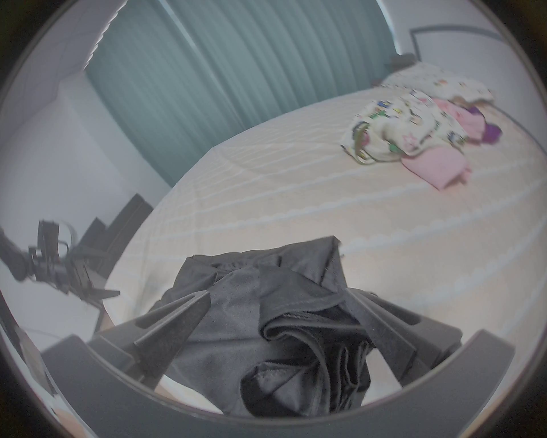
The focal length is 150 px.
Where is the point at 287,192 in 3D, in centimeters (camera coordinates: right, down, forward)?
(2.9, -5.3, 29.3)

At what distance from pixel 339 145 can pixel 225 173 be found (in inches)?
16.05

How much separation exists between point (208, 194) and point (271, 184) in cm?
25.2

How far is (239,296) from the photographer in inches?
6.12

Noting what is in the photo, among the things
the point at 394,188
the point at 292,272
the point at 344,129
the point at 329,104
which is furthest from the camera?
the point at 329,104

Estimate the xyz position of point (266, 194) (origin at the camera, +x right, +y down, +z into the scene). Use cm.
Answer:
(-1.5, -5.4, 32.2)

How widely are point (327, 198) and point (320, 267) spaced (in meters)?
0.13

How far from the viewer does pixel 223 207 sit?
36.8 cm

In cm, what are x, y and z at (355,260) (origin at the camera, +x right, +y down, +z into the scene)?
(9.7, 4.8, 15.7)

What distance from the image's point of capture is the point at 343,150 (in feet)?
1.02

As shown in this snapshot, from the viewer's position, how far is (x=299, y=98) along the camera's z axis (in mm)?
1128

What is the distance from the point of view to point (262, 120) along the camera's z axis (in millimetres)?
1334

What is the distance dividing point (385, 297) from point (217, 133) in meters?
1.86

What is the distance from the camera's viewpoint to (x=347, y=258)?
0.16m

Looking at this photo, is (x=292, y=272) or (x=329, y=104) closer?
(x=292, y=272)

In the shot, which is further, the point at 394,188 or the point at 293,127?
the point at 293,127

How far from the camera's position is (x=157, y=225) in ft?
1.75

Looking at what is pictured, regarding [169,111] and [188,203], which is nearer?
[188,203]

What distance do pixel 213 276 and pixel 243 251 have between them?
6.4 centimetres

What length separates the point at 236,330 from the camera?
0.425 ft

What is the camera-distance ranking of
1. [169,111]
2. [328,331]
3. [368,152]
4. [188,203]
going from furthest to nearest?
[169,111] → [188,203] → [368,152] → [328,331]

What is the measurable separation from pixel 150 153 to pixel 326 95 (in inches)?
92.47

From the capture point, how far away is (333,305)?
0.12 metres
